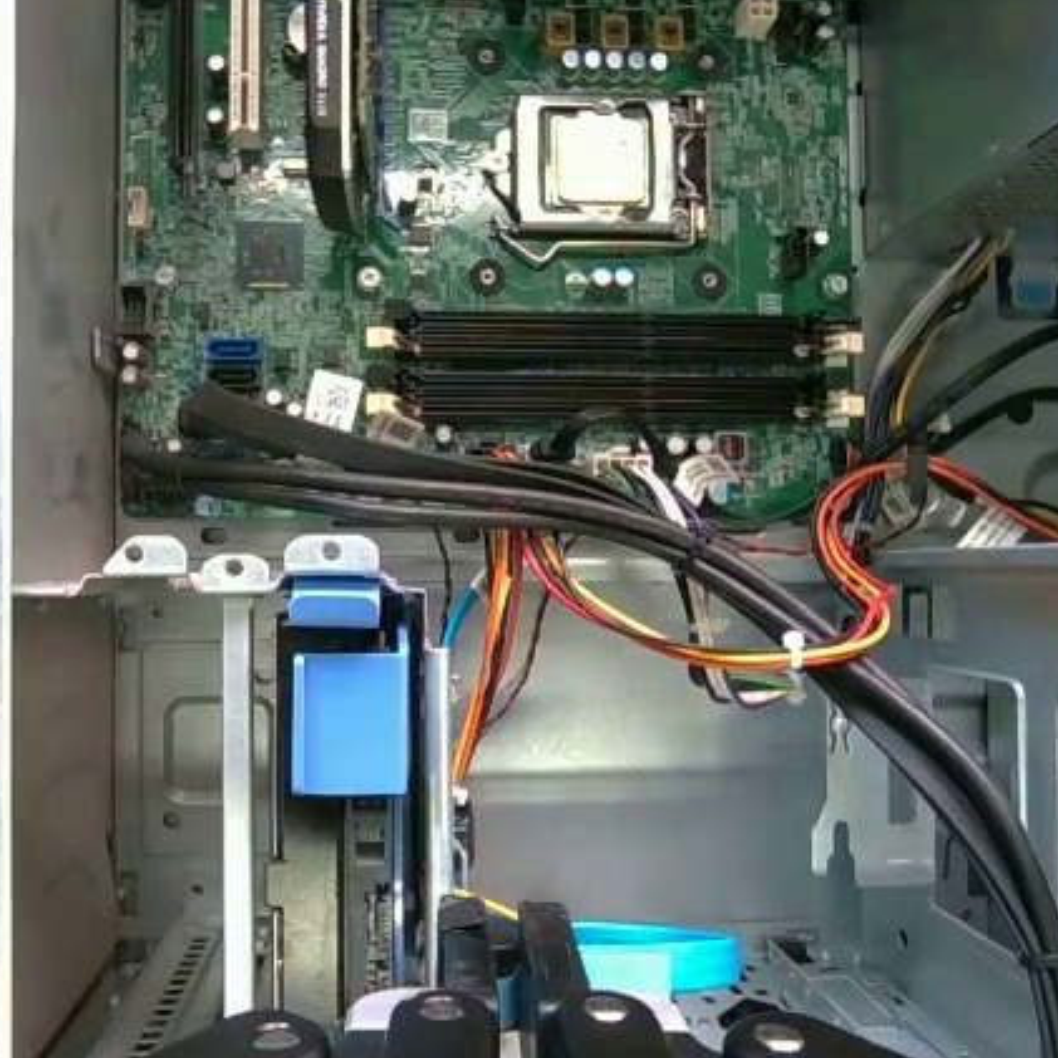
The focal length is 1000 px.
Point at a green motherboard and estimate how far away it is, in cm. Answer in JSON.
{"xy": [591, 136], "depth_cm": 32.7}
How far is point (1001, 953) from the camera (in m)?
0.261
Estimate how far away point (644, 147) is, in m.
0.328
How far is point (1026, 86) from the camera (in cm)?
25.6
